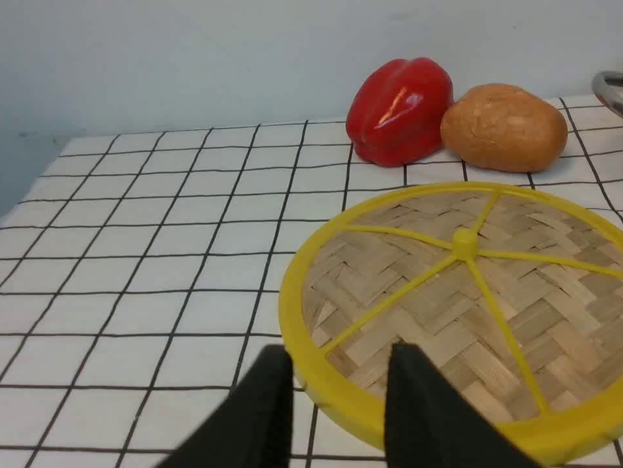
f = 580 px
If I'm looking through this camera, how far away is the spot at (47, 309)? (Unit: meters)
0.392
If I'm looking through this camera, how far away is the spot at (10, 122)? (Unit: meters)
0.613
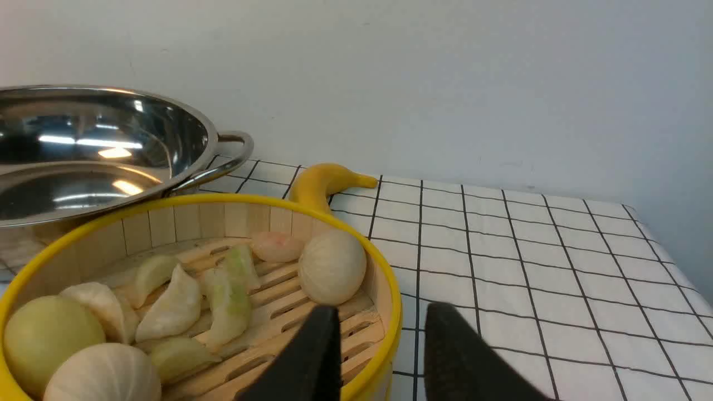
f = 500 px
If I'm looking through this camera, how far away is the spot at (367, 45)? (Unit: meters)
0.531
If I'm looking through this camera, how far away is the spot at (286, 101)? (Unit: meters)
0.566
